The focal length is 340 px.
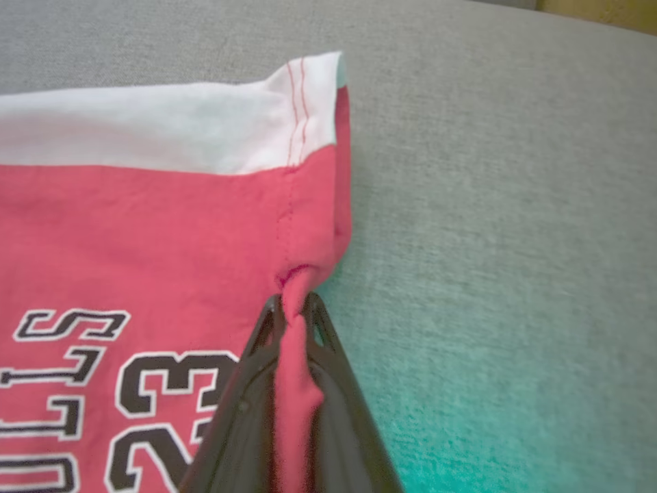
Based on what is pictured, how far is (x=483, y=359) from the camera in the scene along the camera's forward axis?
0.431 ft

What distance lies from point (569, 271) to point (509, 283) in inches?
1.11

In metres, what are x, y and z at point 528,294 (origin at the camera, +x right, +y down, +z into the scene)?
(0.079, 0.019, 0.145)

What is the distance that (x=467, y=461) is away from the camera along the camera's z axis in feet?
0.387

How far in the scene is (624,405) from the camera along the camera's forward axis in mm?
132

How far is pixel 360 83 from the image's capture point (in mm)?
175

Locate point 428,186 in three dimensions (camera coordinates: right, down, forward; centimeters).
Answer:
(4.5, -2.7, 16.1)

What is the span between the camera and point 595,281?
0.499ft

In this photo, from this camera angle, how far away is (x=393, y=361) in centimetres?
12.6

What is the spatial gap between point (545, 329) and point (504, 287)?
20 millimetres

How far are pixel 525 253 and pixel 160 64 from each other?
20.1 centimetres

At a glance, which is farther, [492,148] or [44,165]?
[492,148]

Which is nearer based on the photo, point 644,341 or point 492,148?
point 644,341

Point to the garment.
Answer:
[55, 226]

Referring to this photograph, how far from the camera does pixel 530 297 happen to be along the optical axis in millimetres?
144

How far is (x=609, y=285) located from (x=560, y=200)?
41mm

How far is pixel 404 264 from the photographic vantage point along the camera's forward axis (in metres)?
0.142
